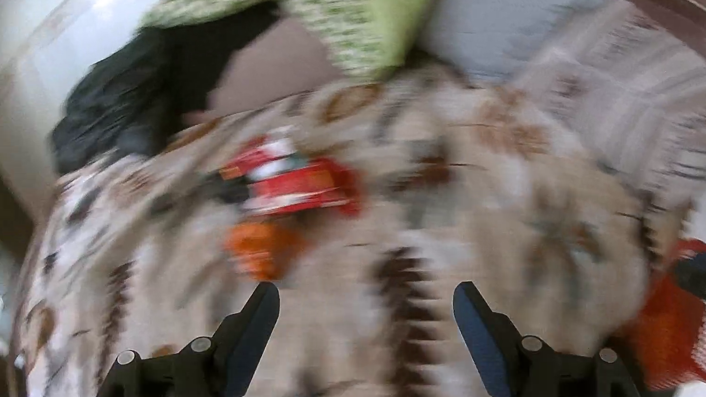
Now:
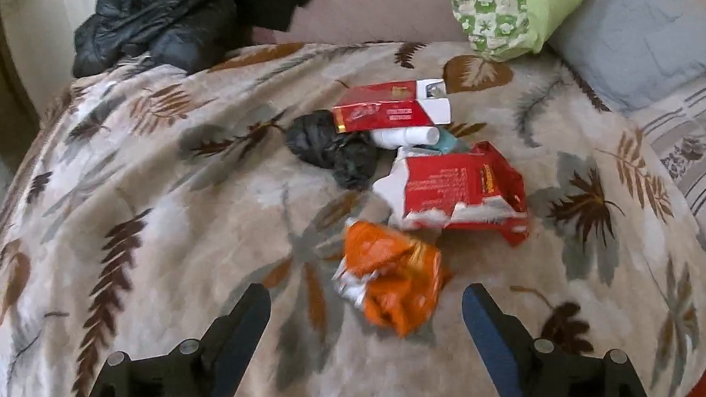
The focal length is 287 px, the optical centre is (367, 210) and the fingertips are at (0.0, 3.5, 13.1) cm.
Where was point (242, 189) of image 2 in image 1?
[189, 227]
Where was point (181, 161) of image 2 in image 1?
[152, 220]
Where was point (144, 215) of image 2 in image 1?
[133, 257]
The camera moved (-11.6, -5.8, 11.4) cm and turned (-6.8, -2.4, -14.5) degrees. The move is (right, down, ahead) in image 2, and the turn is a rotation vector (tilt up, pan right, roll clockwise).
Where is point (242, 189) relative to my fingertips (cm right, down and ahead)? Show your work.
Same point in image 1: (189, 227)
Lens distortion: too large to triangulate
Depth ~ 23.1 cm
Right of the camera ~ -10.7 cm
Down from the camera ~ -1.8 cm
From the fingertips = (right, down, depth) - fingertips = (-10.7, -1.8, 23.1) - (0.0, 3.5, 13.1) = (-10.7, -5.3, 10.0) cm
Between the fingers? no
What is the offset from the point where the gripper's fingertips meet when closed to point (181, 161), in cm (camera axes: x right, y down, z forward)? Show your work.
Same point in image 1: (152, 220)
Lens distortion: too large to triangulate
Depth ~ 24.7 cm
Right of the camera ~ -19.0 cm
Down from the camera ~ -4.9 cm
From the fingertips = (right, down, depth) - fingertips = (-19.0, -4.9, 24.7) - (0.0, 3.5, 13.1) = (-19.0, -8.4, 11.6) cm
Between the fingers? no
